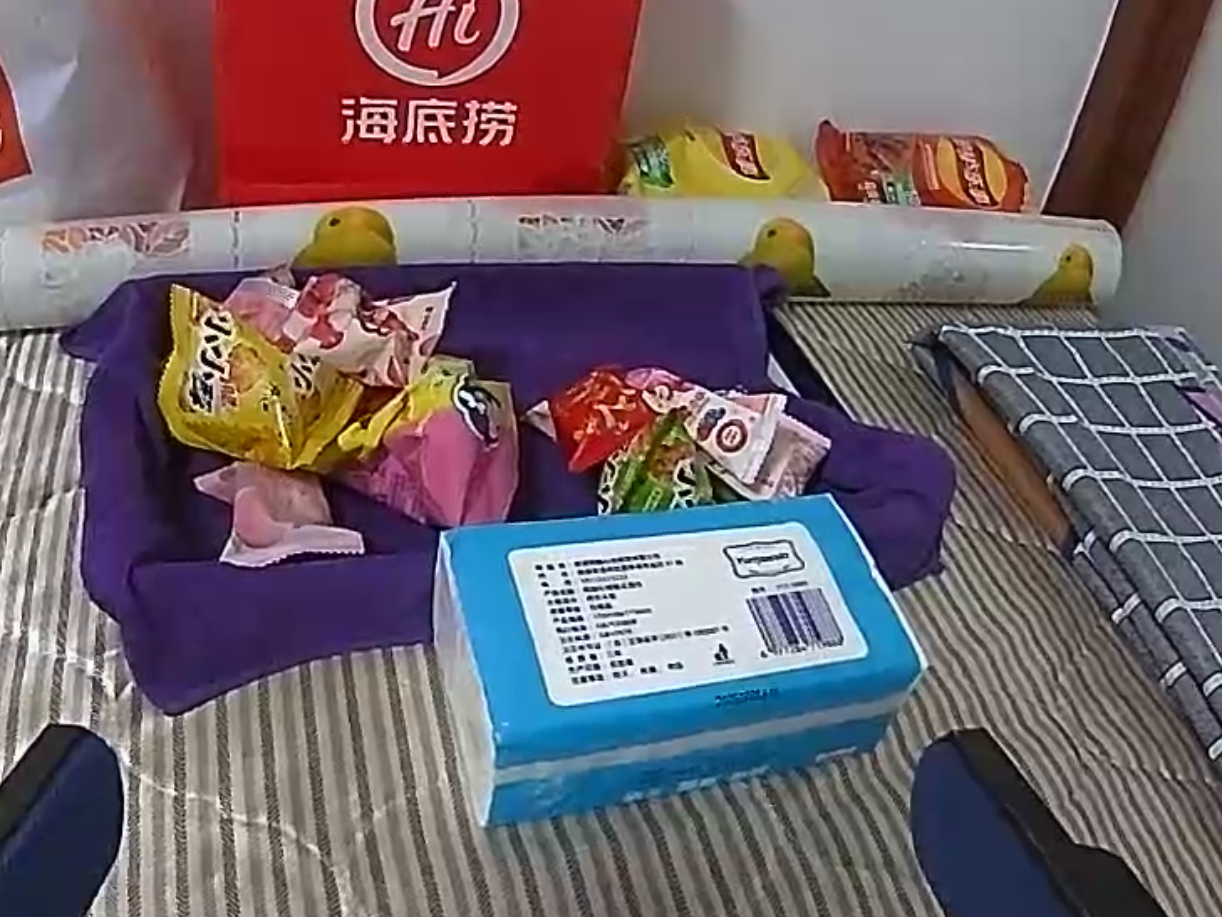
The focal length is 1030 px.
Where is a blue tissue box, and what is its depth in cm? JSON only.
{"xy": [671, 647], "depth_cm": 32.6}
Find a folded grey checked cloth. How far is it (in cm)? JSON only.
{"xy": [1190, 530], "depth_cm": 46.3}
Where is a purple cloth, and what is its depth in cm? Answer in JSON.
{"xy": [235, 614], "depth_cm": 35.3}
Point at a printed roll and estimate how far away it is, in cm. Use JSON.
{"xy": [436, 253], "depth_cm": 52.8}
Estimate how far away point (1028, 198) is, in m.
0.70
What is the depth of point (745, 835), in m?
0.34
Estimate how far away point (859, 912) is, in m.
0.32
